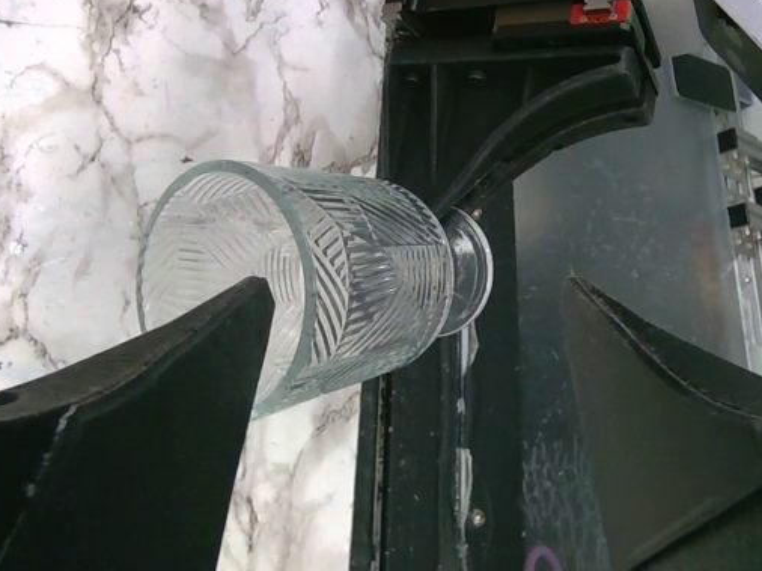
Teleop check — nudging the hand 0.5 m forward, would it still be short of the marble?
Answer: Nope.
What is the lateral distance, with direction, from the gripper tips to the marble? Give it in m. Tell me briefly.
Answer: My estimate is 0.179 m left.
